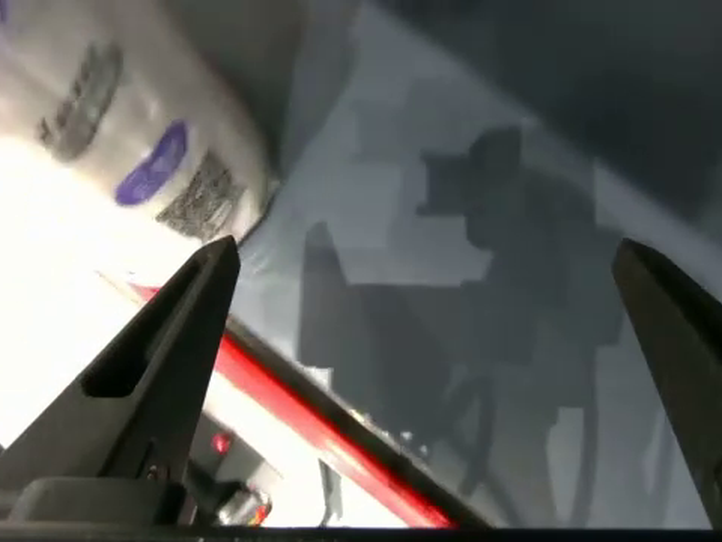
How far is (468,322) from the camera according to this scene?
0.191 m

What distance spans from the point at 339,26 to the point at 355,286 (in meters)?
0.112

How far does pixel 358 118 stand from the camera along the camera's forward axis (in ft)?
0.674

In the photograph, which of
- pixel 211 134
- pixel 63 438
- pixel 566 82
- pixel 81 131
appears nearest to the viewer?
pixel 63 438

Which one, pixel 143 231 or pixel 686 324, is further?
pixel 143 231

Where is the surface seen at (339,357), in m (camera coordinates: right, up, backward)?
(-0.008, -0.034, -0.195)

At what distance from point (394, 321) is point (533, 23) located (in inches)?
5.43

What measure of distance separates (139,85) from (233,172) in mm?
56

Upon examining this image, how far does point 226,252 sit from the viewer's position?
4.80 inches

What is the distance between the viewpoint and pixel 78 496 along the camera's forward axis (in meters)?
0.064

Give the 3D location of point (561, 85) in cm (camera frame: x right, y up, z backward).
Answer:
(8.3, 7.7, -20.0)

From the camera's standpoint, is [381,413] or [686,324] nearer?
[686,324]

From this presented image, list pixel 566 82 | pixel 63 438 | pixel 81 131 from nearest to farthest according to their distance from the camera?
pixel 63 438, pixel 81 131, pixel 566 82

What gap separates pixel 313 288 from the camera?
19.9 centimetres

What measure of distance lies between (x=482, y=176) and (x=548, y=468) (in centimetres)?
11.5

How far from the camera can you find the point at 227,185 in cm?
18.3

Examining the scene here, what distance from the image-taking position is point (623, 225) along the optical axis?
0.190 metres

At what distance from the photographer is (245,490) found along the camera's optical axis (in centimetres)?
86.9

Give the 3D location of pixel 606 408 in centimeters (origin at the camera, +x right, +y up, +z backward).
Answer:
(9.4, -5.2, -18.3)

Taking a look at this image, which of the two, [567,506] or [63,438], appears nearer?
[63,438]

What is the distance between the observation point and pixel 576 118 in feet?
0.648

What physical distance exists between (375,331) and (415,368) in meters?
0.021

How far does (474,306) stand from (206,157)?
11.1 cm
